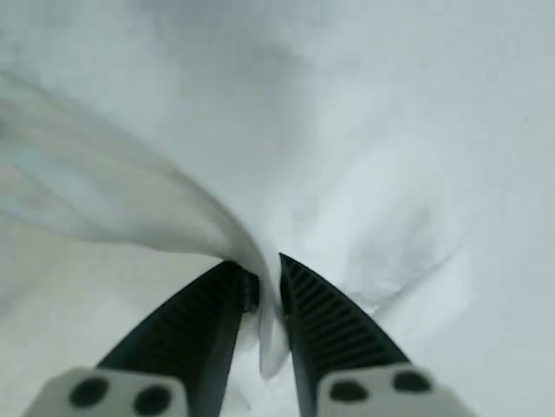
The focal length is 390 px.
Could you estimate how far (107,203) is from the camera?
134 mm

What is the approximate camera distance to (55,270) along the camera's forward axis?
0.466ft

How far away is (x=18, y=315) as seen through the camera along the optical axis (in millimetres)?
142

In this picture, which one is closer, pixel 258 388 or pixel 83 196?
pixel 83 196

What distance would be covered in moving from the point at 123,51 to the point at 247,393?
14.3 cm

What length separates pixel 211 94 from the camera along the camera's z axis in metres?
0.143

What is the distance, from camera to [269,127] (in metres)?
0.151

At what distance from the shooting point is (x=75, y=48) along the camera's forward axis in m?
0.129

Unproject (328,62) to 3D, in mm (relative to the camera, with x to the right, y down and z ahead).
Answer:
(16, -56, 152)

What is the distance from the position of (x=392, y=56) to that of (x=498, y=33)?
0.051m

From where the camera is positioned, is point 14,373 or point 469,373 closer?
point 14,373

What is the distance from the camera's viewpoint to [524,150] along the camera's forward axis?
0.185 meters

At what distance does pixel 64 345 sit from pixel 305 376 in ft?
0.363

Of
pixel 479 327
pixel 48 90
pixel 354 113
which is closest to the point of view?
pixel 48 90

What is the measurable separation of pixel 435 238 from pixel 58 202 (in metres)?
0.155

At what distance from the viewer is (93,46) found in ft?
0.428

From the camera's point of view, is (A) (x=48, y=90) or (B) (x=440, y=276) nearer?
(A) (x=48, y=90)

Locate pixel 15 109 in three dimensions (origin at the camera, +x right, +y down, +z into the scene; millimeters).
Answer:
(-87, -32, 125)

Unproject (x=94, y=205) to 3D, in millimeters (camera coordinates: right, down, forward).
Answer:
(-65, -1, 133)

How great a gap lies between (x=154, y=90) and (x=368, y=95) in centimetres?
8.2

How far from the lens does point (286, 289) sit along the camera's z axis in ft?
0.376

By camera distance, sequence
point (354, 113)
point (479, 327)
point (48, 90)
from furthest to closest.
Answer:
point (479, 327)
point (354, 113)
point (48, 90)

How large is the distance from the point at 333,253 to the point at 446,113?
0.078 meters
